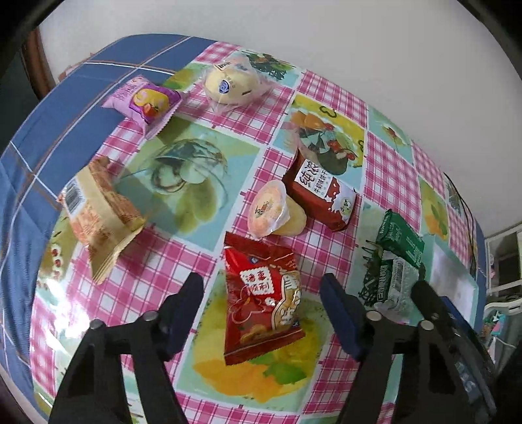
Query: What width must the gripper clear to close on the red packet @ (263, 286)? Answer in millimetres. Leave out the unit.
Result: 45
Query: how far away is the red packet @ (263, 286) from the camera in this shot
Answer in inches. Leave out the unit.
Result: 4.5
